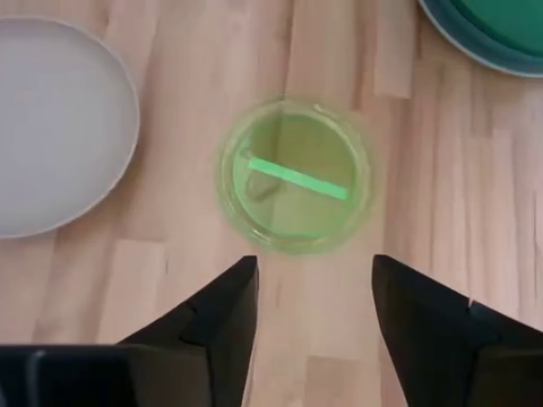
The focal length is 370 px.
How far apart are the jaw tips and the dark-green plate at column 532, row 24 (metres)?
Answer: ~0.399 m
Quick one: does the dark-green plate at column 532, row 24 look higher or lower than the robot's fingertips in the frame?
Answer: higher
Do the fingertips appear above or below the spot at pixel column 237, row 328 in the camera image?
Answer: above
